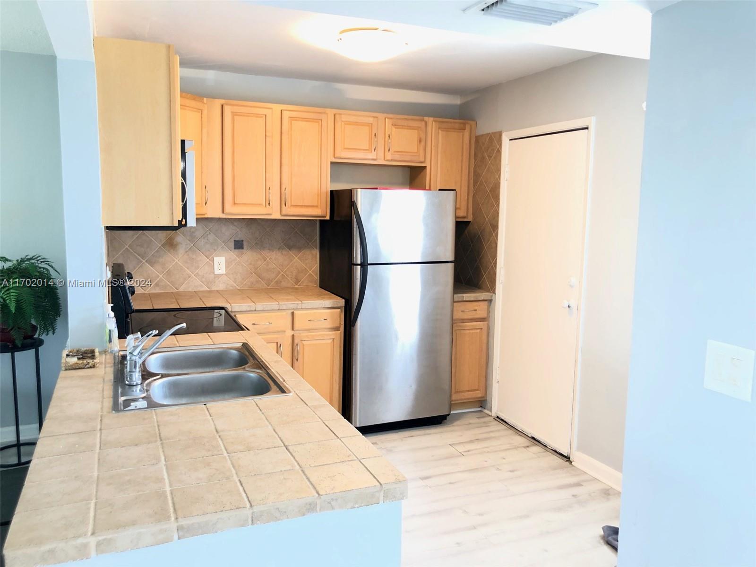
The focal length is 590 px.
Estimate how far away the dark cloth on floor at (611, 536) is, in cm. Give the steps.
Edges: (615, 526), (615, 550)
True span ≈ 11.5 cm
Span in the image = 550 − 526 = 24 px
Depth = focal length × true span ÷ span in the image = 590 × 11.5 ÷ 24 = 282.7 cm
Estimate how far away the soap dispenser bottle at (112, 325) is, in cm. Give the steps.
Edges: (109, 303), (114, 353)
True span ≈ 19.9 cm
Span in the image = √((114 − 109)² + (353 − 303)²) = 50 px
Depth = focal length × true span ÷ span in the image = 590 × 19.9 ÷ 50 = 234.8 cm
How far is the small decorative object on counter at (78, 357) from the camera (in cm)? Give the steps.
Edges: (62, 360), (98, 357)
True span ≈ 13.6 cm
Span in the image = √((98 − 62)² + (360 − 357)²) = 36 px
Depth = focal length × true span ÷ span in the image = 590 × 13.6 ÷ 36 = 222.9 cm
